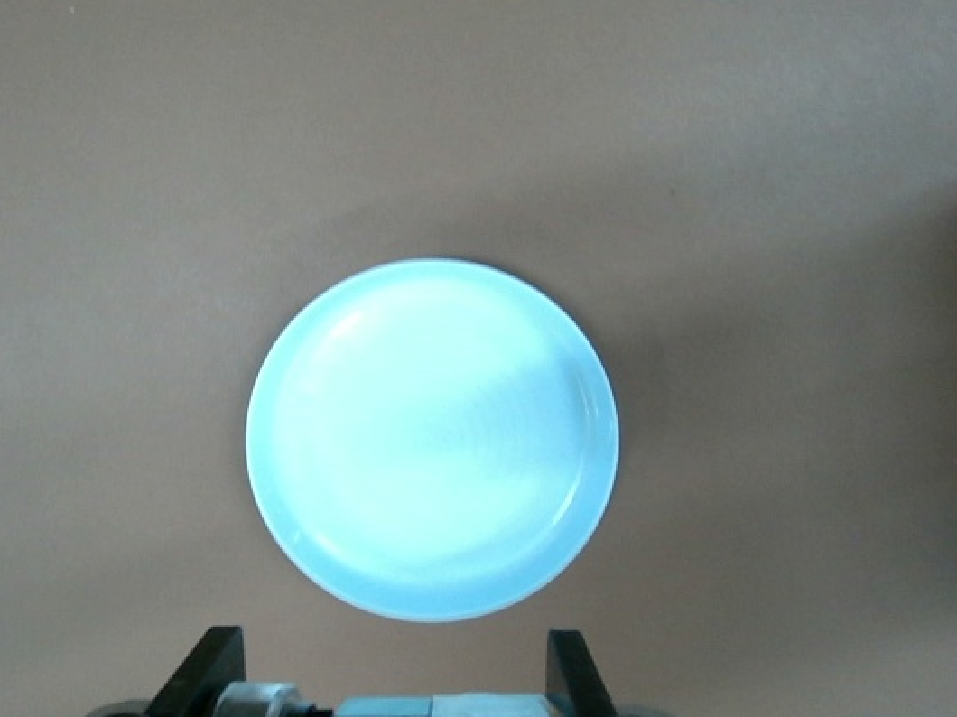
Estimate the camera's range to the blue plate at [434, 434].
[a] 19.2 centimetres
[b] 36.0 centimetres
[b]
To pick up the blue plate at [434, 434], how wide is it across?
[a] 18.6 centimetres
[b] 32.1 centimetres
[a]
